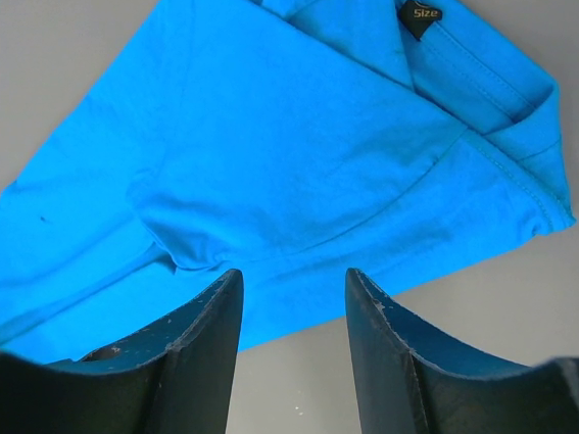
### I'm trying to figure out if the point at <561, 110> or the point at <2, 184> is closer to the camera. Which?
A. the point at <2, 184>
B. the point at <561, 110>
B

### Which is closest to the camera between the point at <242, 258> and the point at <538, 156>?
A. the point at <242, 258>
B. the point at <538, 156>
B

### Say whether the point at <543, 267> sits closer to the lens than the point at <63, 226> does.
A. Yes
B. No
A

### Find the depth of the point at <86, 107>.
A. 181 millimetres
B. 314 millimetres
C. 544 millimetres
B

